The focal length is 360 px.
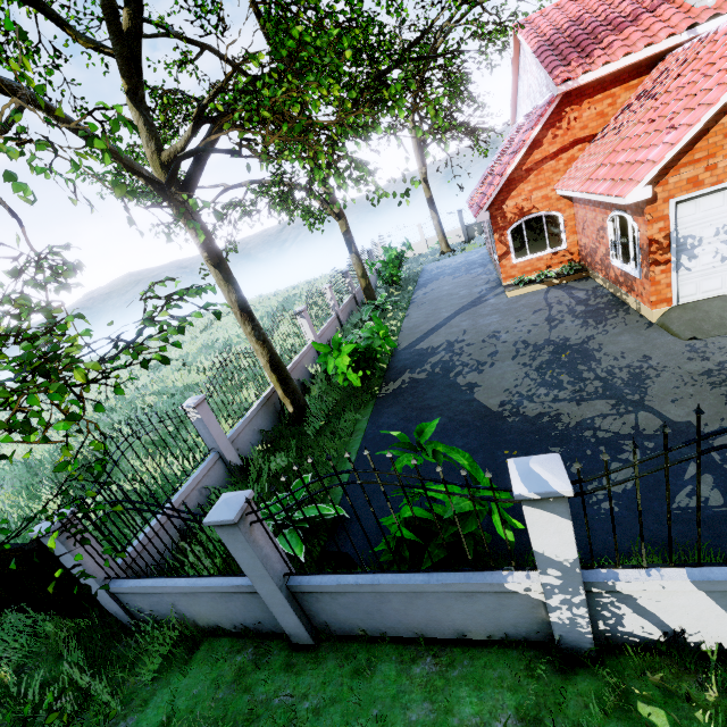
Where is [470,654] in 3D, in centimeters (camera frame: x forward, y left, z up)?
(409, -121, -328)

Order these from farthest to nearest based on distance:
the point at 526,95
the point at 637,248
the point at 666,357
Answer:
the point at 526,95 → the point at 637,248 → the point at 666,357

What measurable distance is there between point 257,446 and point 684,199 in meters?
11.8

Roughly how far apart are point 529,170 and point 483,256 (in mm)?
9563

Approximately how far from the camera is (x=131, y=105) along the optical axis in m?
7.47

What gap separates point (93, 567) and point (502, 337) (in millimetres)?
11122

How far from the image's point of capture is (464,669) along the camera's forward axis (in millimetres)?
3980

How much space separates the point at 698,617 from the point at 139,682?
6883 millimetres

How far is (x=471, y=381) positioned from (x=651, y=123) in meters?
7.79

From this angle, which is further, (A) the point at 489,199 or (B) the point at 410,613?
(A) the point at 489,199

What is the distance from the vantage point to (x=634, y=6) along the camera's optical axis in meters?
12.1

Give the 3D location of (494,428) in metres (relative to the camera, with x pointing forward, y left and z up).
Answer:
(7.73, -2.79, -1.39)

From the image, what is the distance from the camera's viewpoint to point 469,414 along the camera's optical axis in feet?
27.9

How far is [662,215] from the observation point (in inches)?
324

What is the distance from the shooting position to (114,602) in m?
5.75

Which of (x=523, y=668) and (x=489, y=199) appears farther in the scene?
(x=489, y=199)

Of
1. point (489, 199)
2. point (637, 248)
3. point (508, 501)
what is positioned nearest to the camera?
point (508, 501)

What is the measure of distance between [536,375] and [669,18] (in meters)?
12.1

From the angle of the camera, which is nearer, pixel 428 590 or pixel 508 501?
pixel 508 501

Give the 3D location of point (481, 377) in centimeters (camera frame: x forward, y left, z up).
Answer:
(980, -317, -38)

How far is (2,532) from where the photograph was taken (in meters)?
2.15

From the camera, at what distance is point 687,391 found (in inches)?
267

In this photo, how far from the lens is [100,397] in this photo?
2164cm
